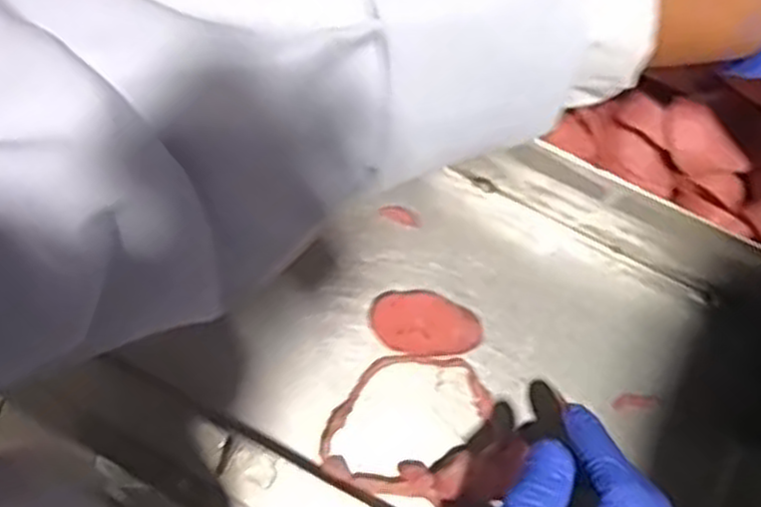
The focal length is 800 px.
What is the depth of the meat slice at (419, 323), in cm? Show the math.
Edge pixels: (368, 321), (480, 322)
Physical size ≈ 6.1 cm
Size in pixels = sqrt((480 - 368)^2 + (322 - 321)^2) = 112 px
Depth = focal length * physical size / size in pixels = 800 * 6.1 / 112 = 43.6 cm
